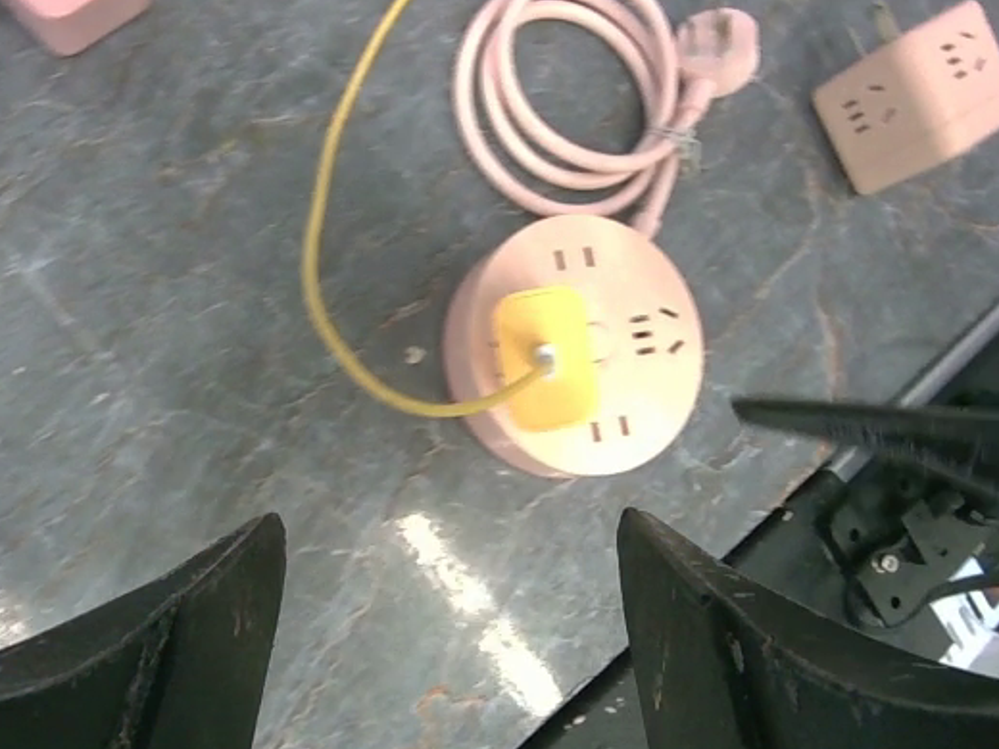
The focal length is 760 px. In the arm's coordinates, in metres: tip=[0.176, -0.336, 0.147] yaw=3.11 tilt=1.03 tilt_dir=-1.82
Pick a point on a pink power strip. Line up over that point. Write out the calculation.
Pink power strip: at (70, 12)
Spot straight below the gripper: (331, 528)
Error right in the picture: about -0.090 m
Error up in the picture: about 0.161 m
Picture right, in the arm's axes = (cos(yaw), sin(yaw)) = (cos(3.11), sin(3.11)) = (-1.000, 0.032)
Picture up, in the arm's axes = (-sin(yaw), cos(yaw)) = (-0.032, -1.000)
Move = error right * picture right + error up * picture up = -0.090 * (-1.000, 0.032) + 0.161 * (-0.032, -1.000) = (0.085, -0.164) m
New position = tip + move = (0.176, -0.336) + (0.085, -0.164) = (0.261, -0.500) m
Distance to move = sqrt(0.085^2 + (-0.164)^2) = 0.185 m
Lined up already (within 0.02 m)? 0.185 >= 0.02, so no
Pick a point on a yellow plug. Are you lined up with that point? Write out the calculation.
Yellow plug: at (538, 321)
Spot straight below the gripper: (331, 528)
Error right in the picture: about 0.046 m
Error up in the picture: about 0.060 m
Picture right, in the arm's axes = (cos(yaw), sin(yaw)) = (cos(3.11), sin(3.11)) = (-1.000, 0.032)
Picture up, in the arm's axes = (-sin(yaw), cos(yaw)) = (-0.032, -1.000)
Move = error right * picture right + error up * picture up = 0.046 * (-1.000, 0.032) + 0.060 * (-0.032, -1.000) = (-0.048, -0.059) m
New position = tip + move = (0.176, -0.336) + (-0.048, -0.059) = (0.128, -0.395) m
Distance to move = sqrt((-0.048)^2 + (-0.059)^2) = 0.076 m
Lined up (within 0.02 m)? 0.076 >= 0.02, so no
